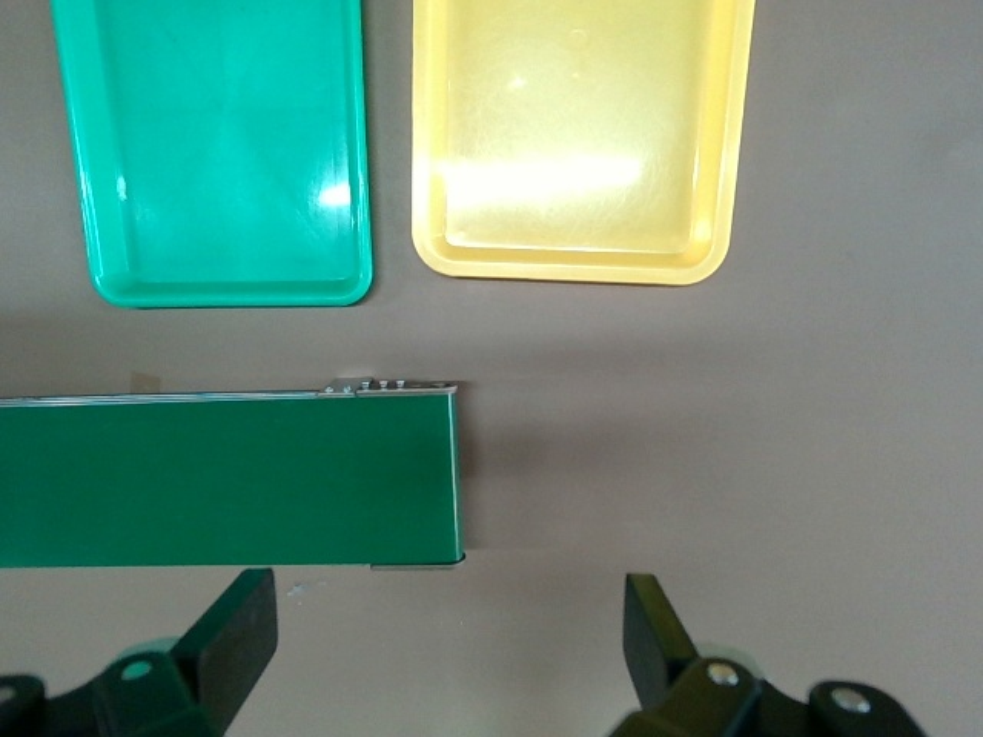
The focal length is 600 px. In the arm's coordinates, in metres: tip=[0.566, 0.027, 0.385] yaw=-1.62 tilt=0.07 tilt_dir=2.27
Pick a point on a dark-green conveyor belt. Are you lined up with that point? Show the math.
Dark-green conveyor belt: at (217, 478)
Going straight down, the gripper lands at: (500, 367)
Error right in the picture ≈ -0.240 m
Error up in the picture ≈ -0.083 m
Picture right, in the arm's axes = (cos(yaw), sin(yaw)) = (cos(-1.62), sin(-1.62)) = (-0.049, -0.999)
Picture up, in the arm's axes = (-sin(yaw), cos(yaw)) = (0.999, -0.049)
Move = error right × picture right + error up × picture up = -0.240 × (-0.049, -0.999) + (-0.083) × (0.999, -0.049) = (-0.071, 0.244) m
Goal = tip + move = (0.566, 0.027) + (-0.071, 0.244) = (0.495, 0.271) m
Distance to move = √((-0.071)² + 0.244²) = 0.254 m
Lined up (within 0.02 m)? 0.254 ≥ 0.02, so no
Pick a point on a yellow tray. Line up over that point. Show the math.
Yellow tray: at (576, 129)
Going straight down, the gripper lands at: (500, 367)
Error right in the picture ≈ 0.068 m
Error up in the picture ≈ 0.205 m
Picture right, in the arm's axes = (cos(yaw), sin(yaw)) = (cos(-1.62), sin(-1.62)) = (-0.049, -0.999)
Picture up, in the arm's axes = (-sin(yaw), cos(yaw)) = (0.999, -0.049)
Move = error right × picture right + error up × picture up = 0.068 × (-0.049, -0.999) + 0.205 × (0.999, -0.049) = (0.201, -0.078) m
Goal = tip + move = (0.566, 0.027) + (0.201, -0.078) = (0.767, -0.051) m
Distance to move = √(0.201² + (-0.078)²) = 0.216 m
Lined up to begin with (within 0.02 m)? 0.216 ≥ 0.02, so no
